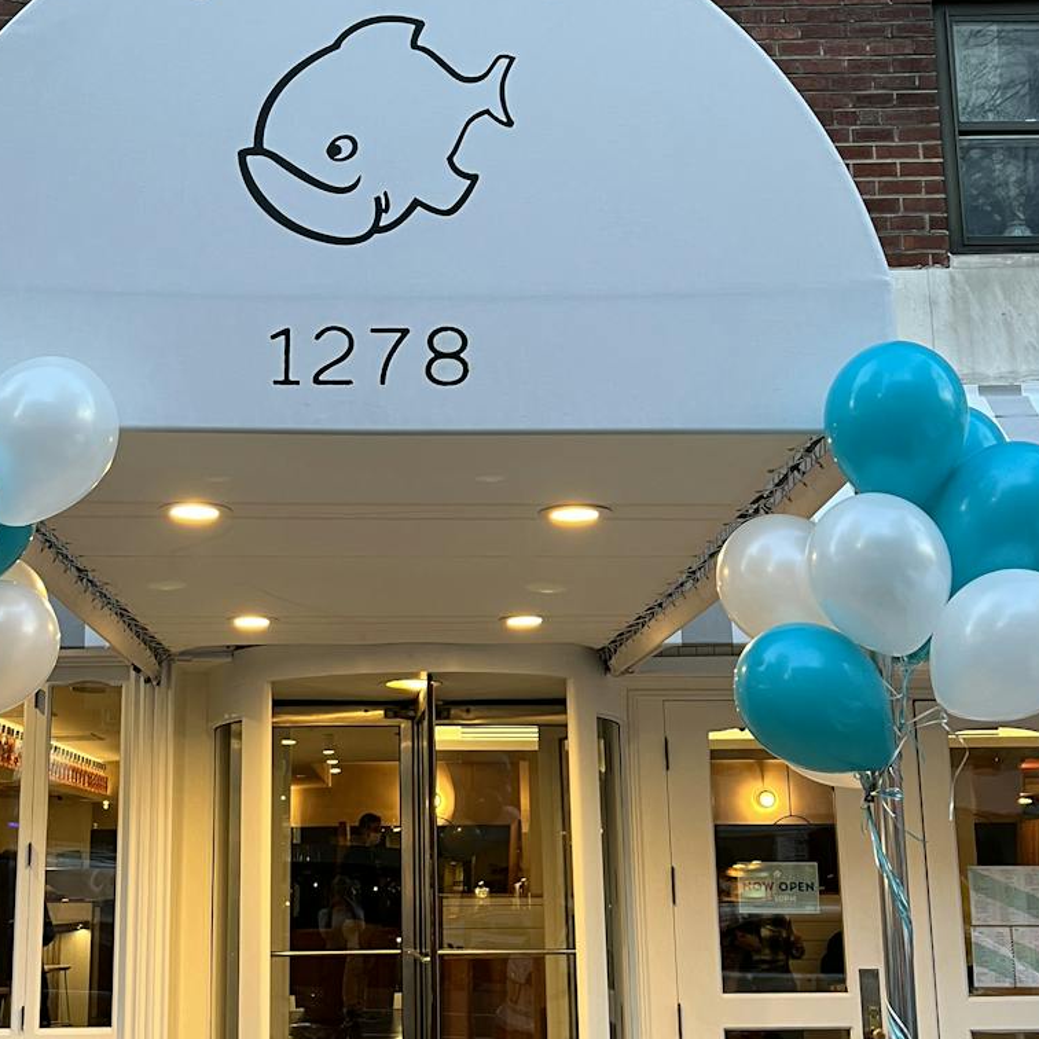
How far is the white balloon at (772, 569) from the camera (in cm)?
409.0
